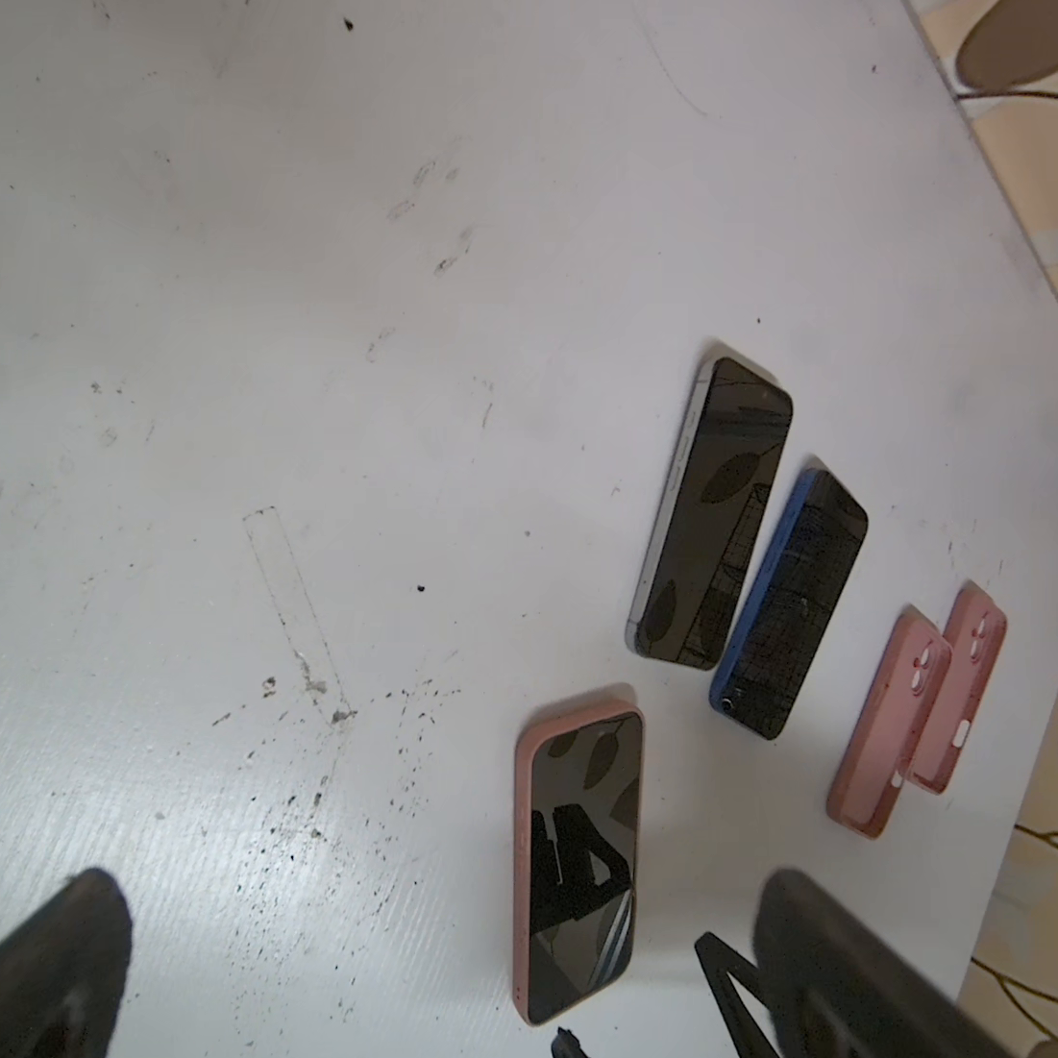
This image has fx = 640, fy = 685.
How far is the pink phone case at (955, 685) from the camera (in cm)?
49.1
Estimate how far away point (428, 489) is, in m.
0.256
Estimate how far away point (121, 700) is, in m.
0.211
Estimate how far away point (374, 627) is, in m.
0.254
